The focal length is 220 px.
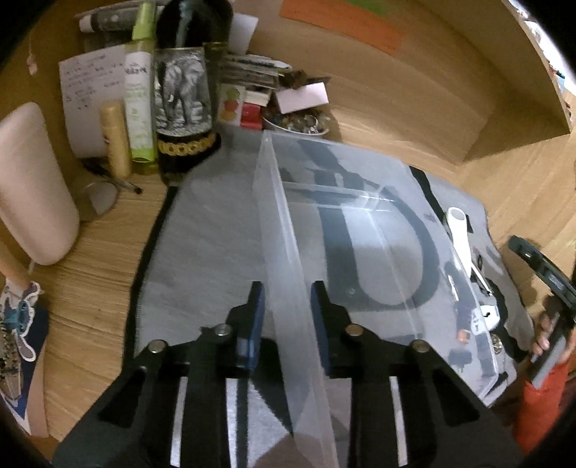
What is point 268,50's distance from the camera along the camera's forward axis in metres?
0.26

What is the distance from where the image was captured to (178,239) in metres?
0.18

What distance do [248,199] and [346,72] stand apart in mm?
285

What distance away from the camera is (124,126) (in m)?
0.18

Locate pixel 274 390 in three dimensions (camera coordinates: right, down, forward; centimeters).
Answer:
(-1.0, 11.0, 12.6)

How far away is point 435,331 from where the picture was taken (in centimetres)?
18.4

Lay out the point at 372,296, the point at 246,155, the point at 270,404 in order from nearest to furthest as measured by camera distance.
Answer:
1. the point at 270,404
2. the point at 372,296
3. the point at 246,155

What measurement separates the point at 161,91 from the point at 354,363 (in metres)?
0.23

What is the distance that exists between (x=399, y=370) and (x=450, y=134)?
0.55 meters

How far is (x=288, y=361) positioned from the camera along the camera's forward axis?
121 mm

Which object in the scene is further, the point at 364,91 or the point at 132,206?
the point at 364,91

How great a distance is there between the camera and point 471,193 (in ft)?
1.35

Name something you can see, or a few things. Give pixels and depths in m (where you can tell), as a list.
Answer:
- wine bottle [183, 90]: 0.142 m
- clear plastic bin [360, 230]
- green bottle [138, 100]: 0.160 m
- pink padded cylinder [32, 183]

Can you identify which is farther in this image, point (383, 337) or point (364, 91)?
point (364, 91)

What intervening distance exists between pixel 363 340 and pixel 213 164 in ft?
0.71

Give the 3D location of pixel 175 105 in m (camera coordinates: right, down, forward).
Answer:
(-0.099, -0.111, 0.151)

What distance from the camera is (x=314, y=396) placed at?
7.3 centimetres

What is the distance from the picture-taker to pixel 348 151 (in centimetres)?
21.1
